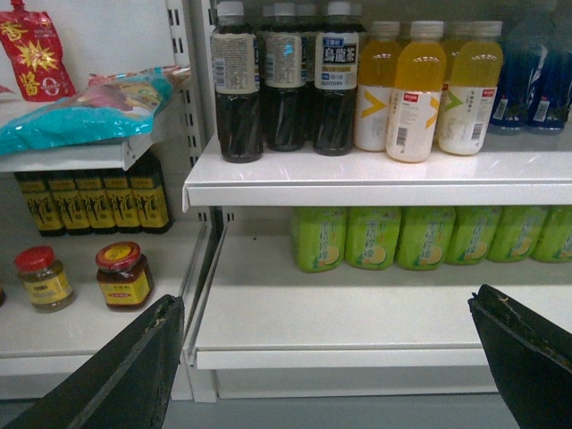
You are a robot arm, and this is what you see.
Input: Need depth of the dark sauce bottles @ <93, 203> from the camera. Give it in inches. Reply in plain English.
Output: Relative to the camera, the dark sauce bottles @ <93, 203> sits at a depth of 31 inches.
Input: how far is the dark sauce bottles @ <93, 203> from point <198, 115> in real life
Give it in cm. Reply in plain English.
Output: distance from point <198, 115> to the dark sauce bottles @ <93, 203> is roughly 30 centimetres
